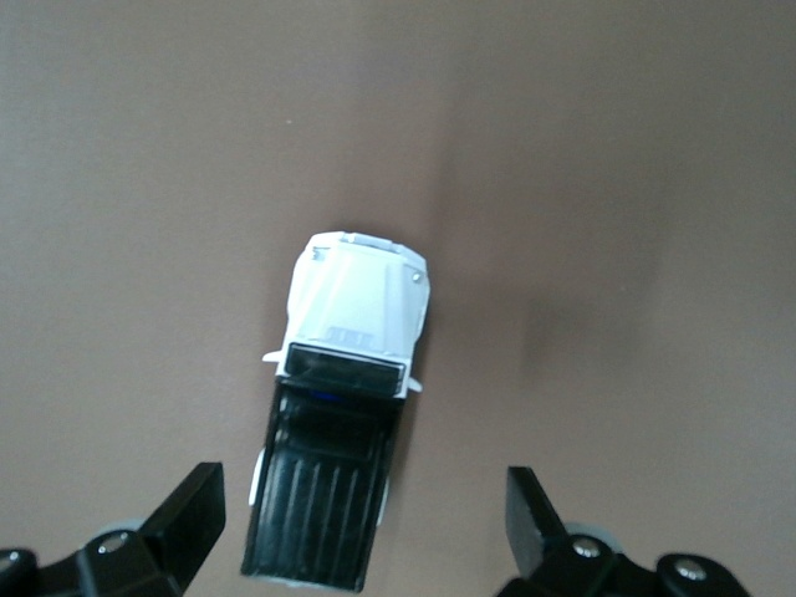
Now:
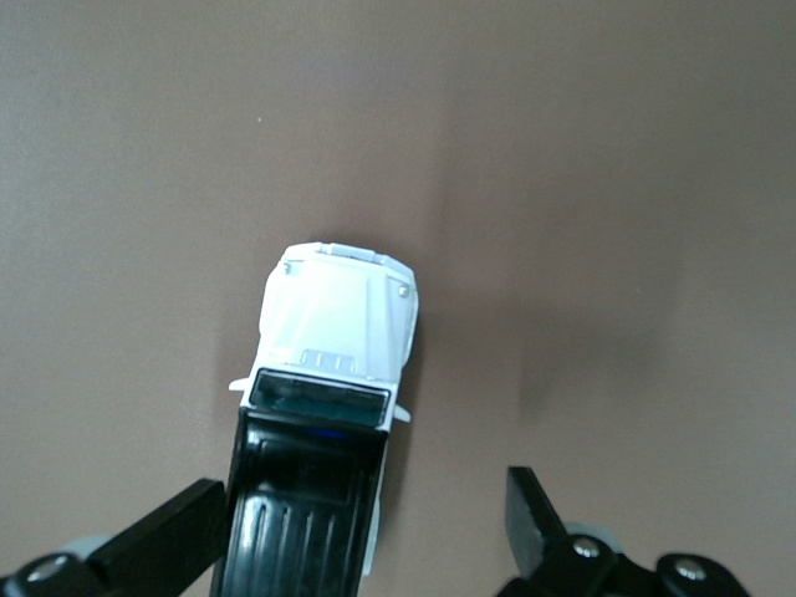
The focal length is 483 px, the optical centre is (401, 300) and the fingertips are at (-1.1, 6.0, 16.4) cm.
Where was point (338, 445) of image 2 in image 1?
[361, 409]
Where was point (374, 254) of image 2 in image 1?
[391, 243]
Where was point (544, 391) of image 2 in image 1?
[539, 370]
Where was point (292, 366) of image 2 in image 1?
[319, 341]
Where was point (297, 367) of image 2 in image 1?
[324, 342]
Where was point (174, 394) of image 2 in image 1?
[205, 368]
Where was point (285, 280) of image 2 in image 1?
[312, 265]
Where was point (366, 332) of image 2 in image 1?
[384, 313]
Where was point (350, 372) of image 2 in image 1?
[369, 348]
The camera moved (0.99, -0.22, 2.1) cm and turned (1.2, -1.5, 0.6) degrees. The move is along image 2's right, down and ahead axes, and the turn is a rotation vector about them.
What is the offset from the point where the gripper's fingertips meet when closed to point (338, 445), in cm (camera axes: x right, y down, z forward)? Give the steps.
Same point in image 1: (361, 409)
Lens distortion: small
Without the rotation = (361, 409) rotated by (-1.2, 1.5, -0.6) degrees = (375, 420)
Disparity in x = 375 - 338 = 37 px
Pixels from centre = 375 - 401 = -26 px
Depth = (focal length * move right - pixels from centre * move ahead) / disparity = (483 * 0.99 - (-26) * 2.1) / 37 = (478.17 - (-54.6)) / 37 = 532.77 / 37 = 14.4 cm
Right of the camera = (x - centre x) * depth / focal length = (338 - 401) * 14.4 / 483 = -1.9 cm
Down from the camera = (y - centre y) * depth / focal length = (445 - 300) * 14.4 / 483 = 4.3 cm
From the fingertips = (right, down, depth) - fingertips = (-1.9, 4.3, 14.4) - (-1.1, 6.0, 16.4) = (-0.8, -1.7, -2.0) cm
Between the fingers? no
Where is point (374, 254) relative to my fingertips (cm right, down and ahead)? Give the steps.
Same point in image 1: (391, 243)
Lens distortion: small
Without the rotation = (391, 243) rotated by (-1.2, 1.5, -0.6) degrees = (403, 253)
Disparity in x = 403 - 374 = 29 px
Pixels from centre = 403 - 401 = 2 px
Depth = (focal length * move right - pixels from centre * move ahead) / disparity = (483 * 0.99 - 2 * 2.1) / 29 = (478.17 - 4.2) / 29 = 473.97 / 29 = 16.3 cm
Right of the camera = (x - centre x) * depth / focal length = (374 - 401) * 16.3 / 483 = -0.9 cm
Down from the camera = (y - centre y) * depth / focal length = (254 - 300) * 16.3 / 483 = -1.6 cm
From the fingertips = (right, down, depth) - fingertips = (-0.9, -1.6, 16.3) - (-1.1, 6.0, 16.4) = (0.2, -7.6, -0.1) cm
Between the fingers? no
